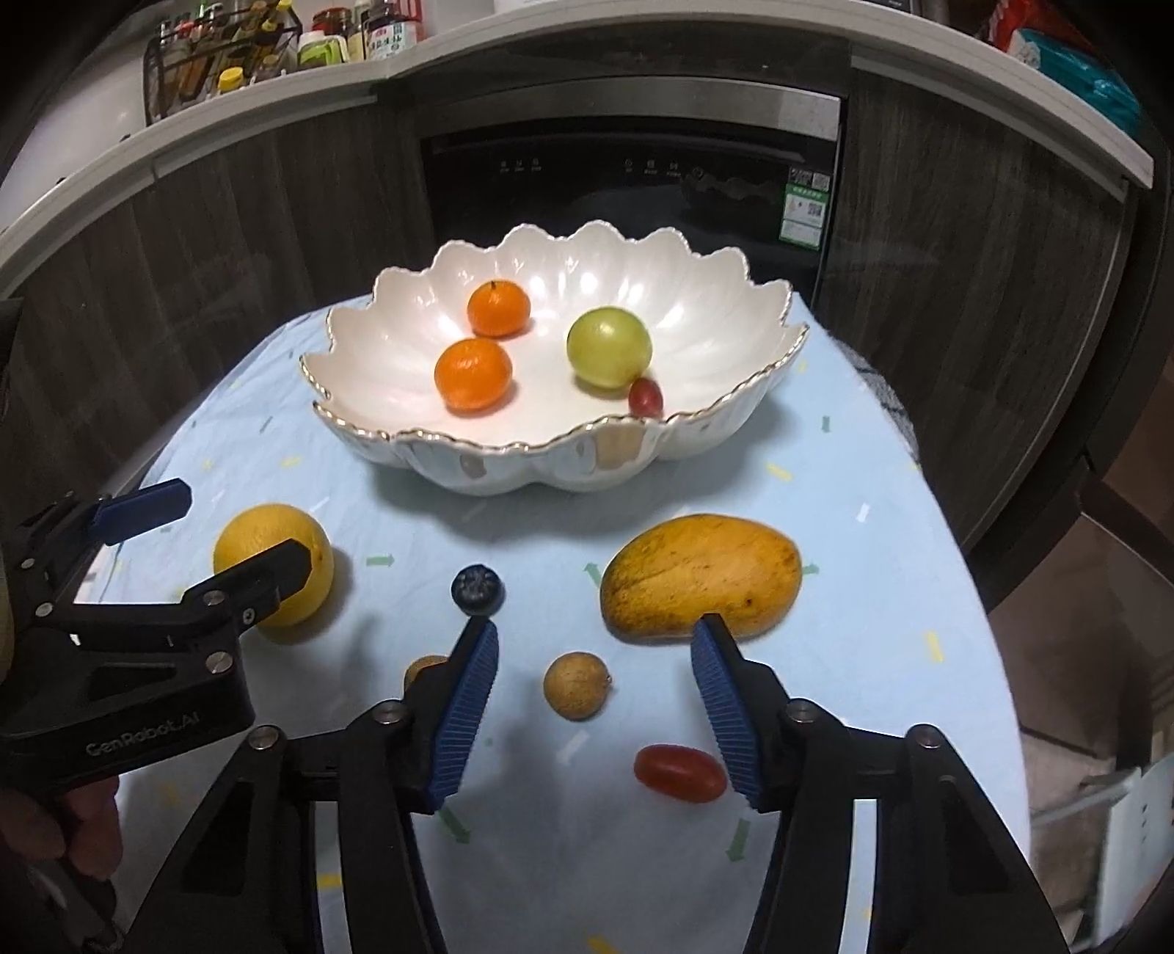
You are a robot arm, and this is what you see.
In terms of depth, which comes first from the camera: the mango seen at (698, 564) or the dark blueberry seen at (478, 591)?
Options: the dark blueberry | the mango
the mango
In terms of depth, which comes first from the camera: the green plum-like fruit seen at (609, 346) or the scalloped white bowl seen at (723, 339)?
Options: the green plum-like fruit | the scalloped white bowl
the green plum-like fruit
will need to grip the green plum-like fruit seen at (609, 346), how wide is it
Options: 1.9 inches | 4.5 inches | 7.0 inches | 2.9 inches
1.9 inches
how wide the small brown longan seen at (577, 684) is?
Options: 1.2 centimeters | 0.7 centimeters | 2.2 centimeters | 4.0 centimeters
2.2 centimeters
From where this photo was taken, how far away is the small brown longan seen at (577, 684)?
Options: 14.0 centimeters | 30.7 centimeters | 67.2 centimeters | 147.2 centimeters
14.0 centimeters
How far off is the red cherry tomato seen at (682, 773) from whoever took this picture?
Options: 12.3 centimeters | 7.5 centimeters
12.3 centimeters
